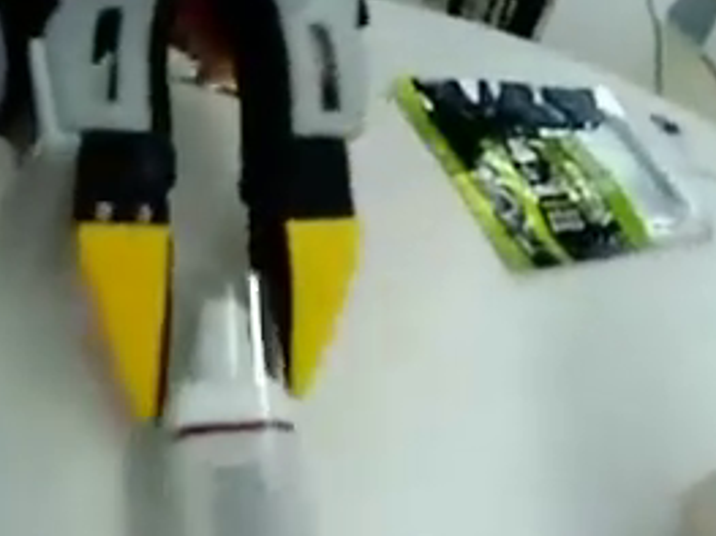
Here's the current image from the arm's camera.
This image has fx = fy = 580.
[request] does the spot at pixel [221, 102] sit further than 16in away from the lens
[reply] No.
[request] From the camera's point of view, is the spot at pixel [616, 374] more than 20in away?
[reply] No.
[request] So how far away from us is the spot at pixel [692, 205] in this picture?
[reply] 11.7in.
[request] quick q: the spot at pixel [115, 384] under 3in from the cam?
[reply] No.
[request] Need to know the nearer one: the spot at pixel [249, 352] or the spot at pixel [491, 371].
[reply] The spot at pixel [249, 352].
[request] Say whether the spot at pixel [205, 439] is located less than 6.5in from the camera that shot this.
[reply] Yes.
